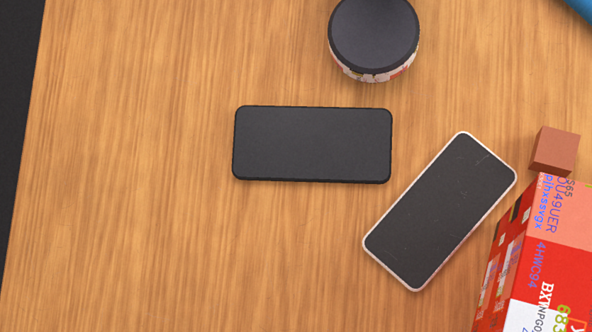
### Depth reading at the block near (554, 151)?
around 778 millimeters

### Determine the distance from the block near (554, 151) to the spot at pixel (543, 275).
around 231 millimeters

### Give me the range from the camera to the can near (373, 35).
around 815 millimeters

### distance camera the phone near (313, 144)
around 825 millimeters

